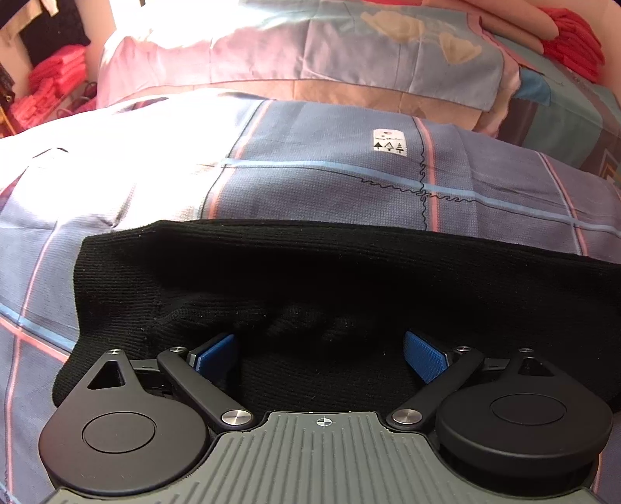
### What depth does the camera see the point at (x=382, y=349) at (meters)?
about 0.145 m

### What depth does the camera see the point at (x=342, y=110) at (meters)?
about 0.249 m

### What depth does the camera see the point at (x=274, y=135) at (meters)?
about 0.221 m

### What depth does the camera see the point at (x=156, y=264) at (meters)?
about 0.147 m

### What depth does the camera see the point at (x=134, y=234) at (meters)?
about 0.146 m

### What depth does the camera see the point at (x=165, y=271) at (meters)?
about 0.148 m

